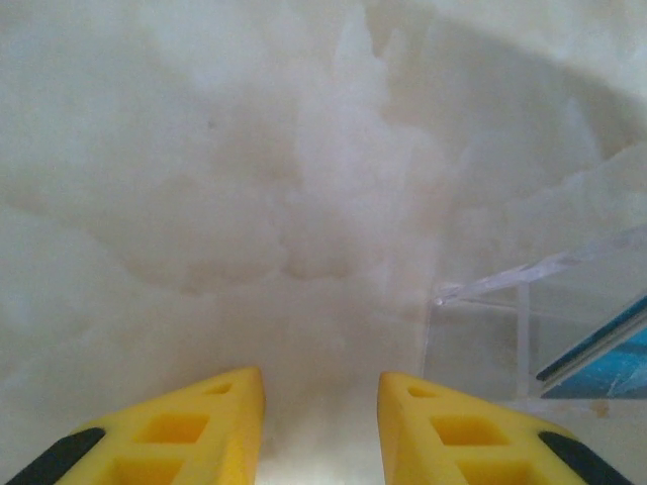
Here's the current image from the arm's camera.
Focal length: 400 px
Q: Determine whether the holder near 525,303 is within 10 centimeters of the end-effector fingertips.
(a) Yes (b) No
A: (a) Yes
